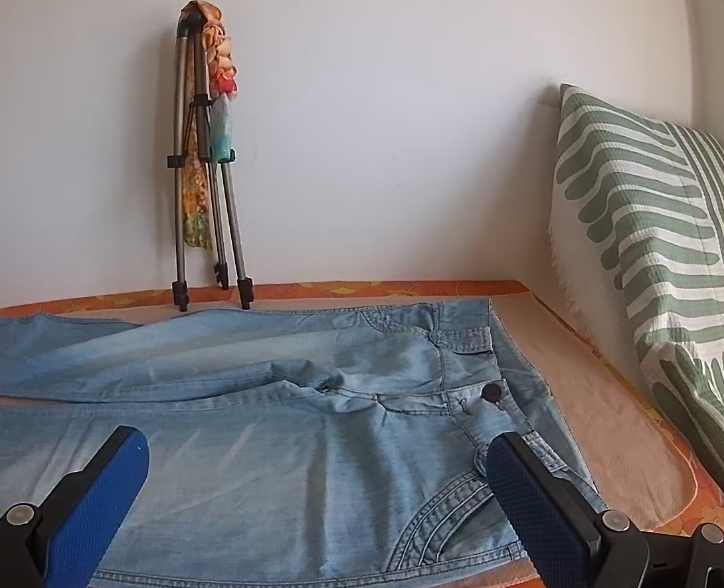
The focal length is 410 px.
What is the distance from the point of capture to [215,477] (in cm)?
31.6

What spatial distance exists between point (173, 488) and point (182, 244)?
0.420 m

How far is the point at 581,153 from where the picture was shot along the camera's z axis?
0.604m

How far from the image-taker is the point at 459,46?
0.601 meters

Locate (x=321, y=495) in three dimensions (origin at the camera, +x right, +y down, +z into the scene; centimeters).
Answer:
(-3.0, 16.5, 30.6)

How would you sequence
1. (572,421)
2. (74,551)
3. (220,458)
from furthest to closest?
1. (572,421)
2. (220,458)
3. (74,551)

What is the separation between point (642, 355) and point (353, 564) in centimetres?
47.4

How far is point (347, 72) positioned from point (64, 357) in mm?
613

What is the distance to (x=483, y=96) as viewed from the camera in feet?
2.116

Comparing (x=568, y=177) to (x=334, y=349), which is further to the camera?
(x=568, y=177)

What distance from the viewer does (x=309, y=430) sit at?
37.8 cm

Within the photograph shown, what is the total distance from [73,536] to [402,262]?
724mm

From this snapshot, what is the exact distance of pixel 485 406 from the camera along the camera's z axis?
0.404m

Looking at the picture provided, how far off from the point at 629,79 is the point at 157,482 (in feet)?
3.437

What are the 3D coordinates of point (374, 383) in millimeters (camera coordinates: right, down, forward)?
(14, 94, 423)

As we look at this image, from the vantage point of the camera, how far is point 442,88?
0.632 m

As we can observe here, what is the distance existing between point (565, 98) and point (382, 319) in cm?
52.9

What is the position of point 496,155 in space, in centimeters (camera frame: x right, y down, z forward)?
(25.2, -25.4, 69.6)

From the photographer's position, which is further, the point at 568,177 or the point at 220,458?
the point at 568,177

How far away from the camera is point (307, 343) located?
50.7 centimetres

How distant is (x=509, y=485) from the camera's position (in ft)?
0.319

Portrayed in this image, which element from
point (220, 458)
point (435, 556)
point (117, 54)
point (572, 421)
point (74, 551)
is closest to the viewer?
point (74, 551)
